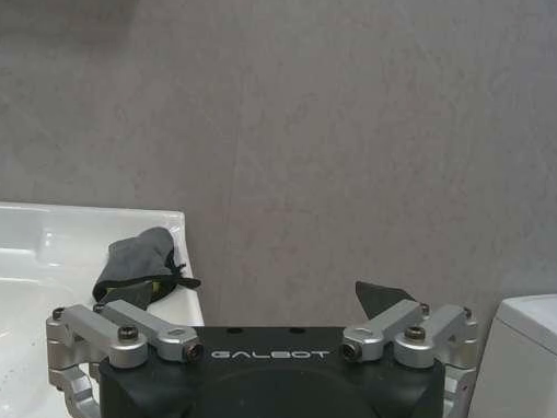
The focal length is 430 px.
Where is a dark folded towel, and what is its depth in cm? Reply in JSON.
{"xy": [138, 265], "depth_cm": 54.4}
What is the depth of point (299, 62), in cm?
71.0
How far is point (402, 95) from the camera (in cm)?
75.6
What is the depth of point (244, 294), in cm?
80.1
